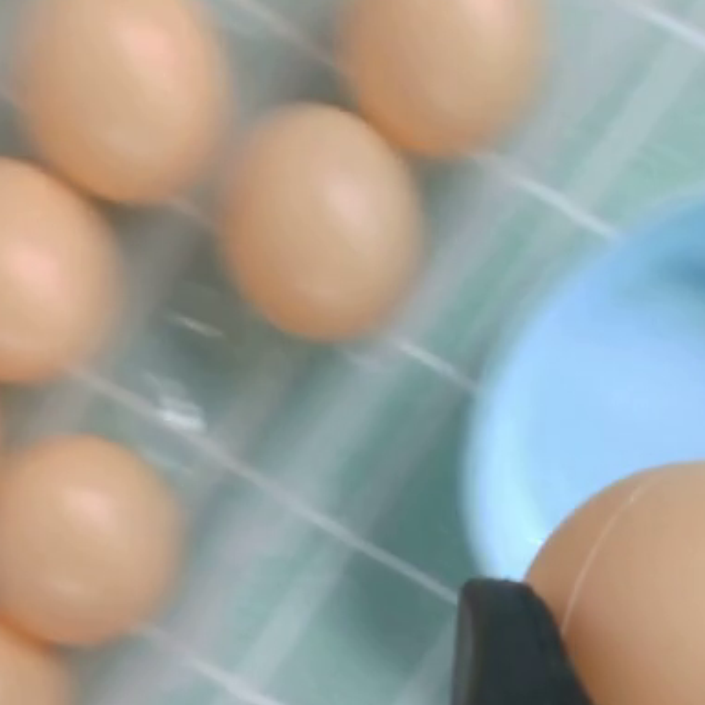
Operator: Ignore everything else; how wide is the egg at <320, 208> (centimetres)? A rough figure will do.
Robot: about 4 cm
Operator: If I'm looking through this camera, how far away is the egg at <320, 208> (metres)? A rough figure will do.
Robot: about 0.23 m
